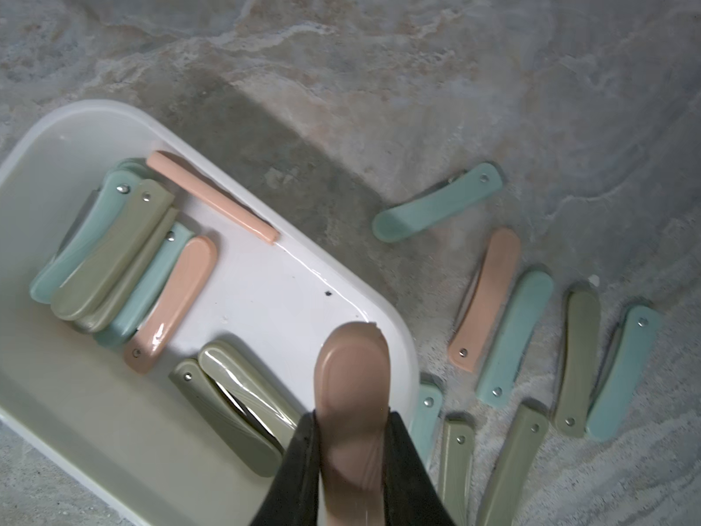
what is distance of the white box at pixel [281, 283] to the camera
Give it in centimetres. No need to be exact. Maybe 21 cm.
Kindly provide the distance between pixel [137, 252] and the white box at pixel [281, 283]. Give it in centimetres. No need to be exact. It comes to 10 cm.
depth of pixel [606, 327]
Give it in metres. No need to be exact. Roughly 0.23 m.
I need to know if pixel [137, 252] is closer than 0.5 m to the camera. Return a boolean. True
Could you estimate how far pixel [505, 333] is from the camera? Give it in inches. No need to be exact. About 9 in.
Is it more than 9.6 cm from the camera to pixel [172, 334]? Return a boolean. True
